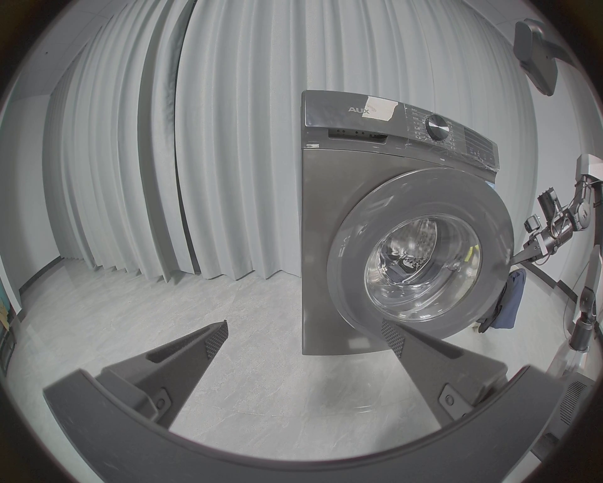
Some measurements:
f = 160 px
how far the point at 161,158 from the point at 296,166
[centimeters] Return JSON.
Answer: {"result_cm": 78.4}
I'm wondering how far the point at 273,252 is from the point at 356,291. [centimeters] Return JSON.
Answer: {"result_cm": 70.8}
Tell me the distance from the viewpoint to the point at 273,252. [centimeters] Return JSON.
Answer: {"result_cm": 103.4}
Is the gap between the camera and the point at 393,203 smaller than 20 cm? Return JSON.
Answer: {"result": false}
